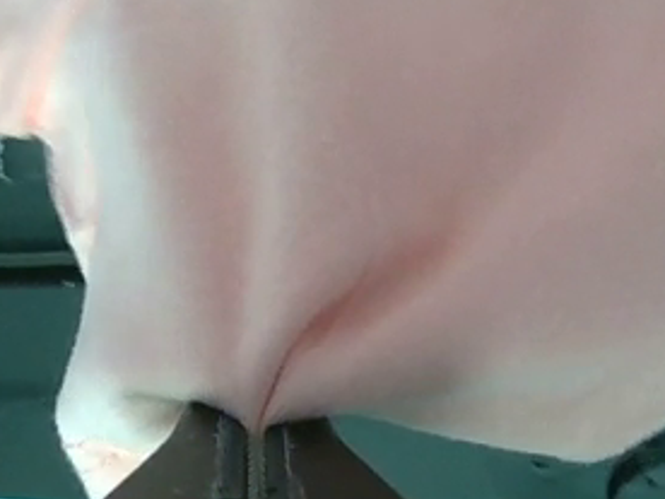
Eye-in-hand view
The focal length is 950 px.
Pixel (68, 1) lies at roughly 25.9 cm from the camera.
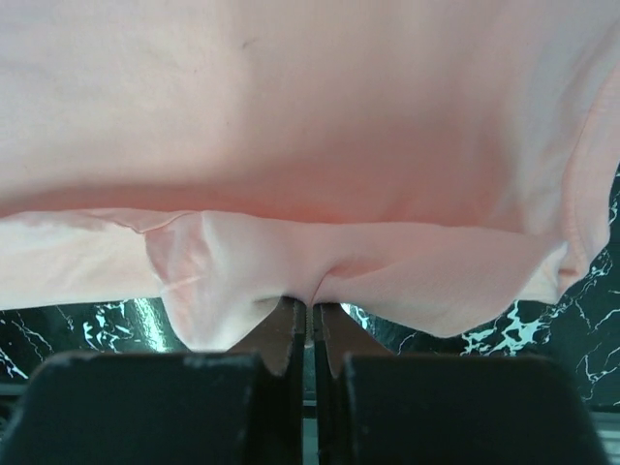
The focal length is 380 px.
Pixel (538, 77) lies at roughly 20.2 cm from the camera.
